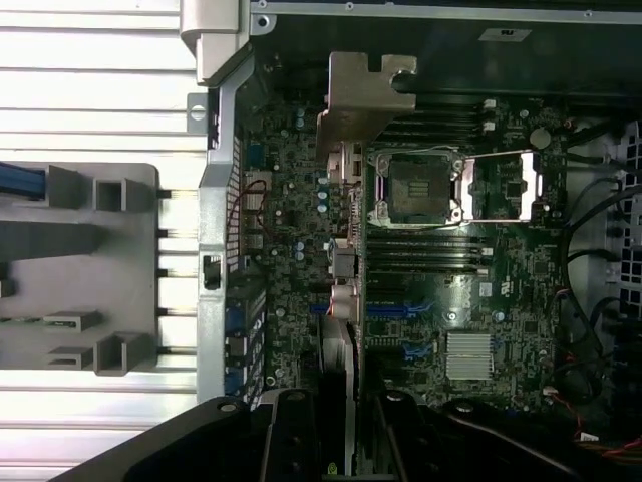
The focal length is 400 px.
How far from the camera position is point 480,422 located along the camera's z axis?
9.5 cm

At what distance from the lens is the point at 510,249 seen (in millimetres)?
376

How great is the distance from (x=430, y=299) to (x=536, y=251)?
111 millimetres

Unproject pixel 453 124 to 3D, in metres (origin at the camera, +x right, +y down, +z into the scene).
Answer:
(0.126, -0.114, 0.369)

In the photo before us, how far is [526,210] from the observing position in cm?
32.9

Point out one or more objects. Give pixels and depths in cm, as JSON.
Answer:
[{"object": "memory strips", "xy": [421, 245], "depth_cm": 37.5}, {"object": "silvery bracket", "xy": [365, 92], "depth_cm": 11.2}, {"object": "motherboard", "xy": [291, 216], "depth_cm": 36.9}]

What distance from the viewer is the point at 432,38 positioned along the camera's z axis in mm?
262

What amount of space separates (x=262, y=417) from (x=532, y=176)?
1.015 ft

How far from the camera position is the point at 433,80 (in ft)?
1.146

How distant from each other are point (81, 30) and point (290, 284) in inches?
12.97

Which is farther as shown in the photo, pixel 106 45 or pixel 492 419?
pixel 106 45

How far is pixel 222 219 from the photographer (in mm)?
227

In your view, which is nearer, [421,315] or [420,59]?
[420,59]

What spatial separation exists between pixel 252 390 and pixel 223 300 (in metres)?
0.116

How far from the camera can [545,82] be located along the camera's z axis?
34.3cm

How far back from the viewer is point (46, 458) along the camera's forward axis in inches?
16.00

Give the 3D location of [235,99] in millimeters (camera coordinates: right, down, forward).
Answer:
(-52, -89, 242)
